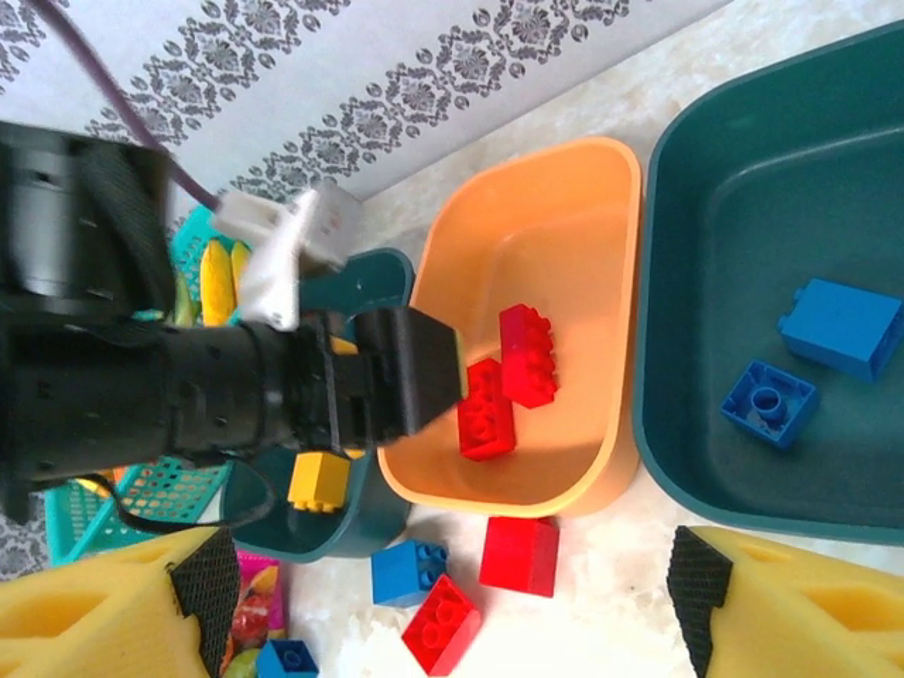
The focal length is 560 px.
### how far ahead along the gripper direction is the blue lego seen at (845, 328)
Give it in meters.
Something like 0.160 m.

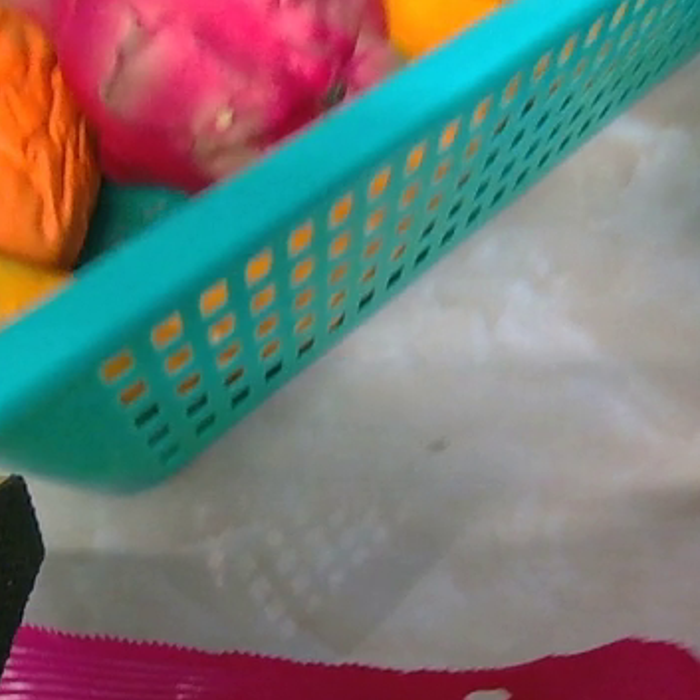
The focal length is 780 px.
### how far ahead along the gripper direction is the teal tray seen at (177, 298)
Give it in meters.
Something like 0.029 m.

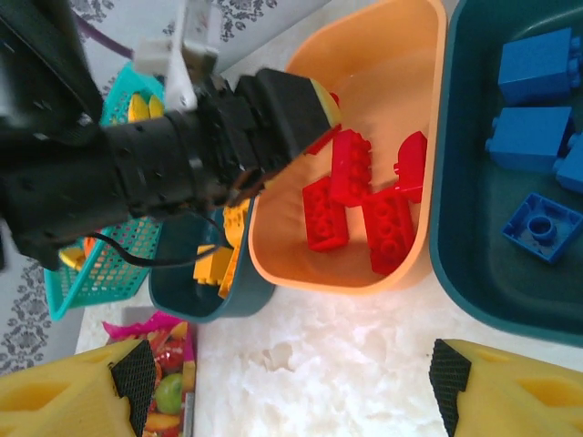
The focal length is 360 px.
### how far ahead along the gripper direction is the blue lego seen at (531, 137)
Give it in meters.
Something like 0.154 m.

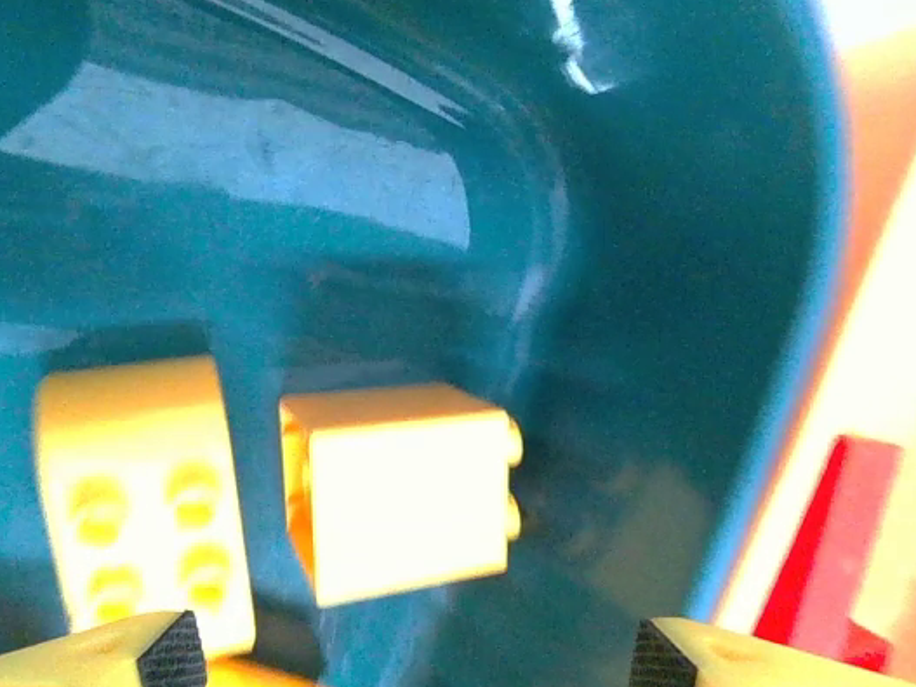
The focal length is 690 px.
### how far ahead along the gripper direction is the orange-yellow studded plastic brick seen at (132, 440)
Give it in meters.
Something like 0.035 m.

